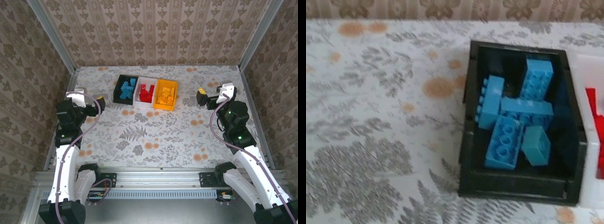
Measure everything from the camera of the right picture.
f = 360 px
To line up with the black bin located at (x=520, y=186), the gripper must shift right.
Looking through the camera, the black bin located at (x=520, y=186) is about 35.4 centimetres away.
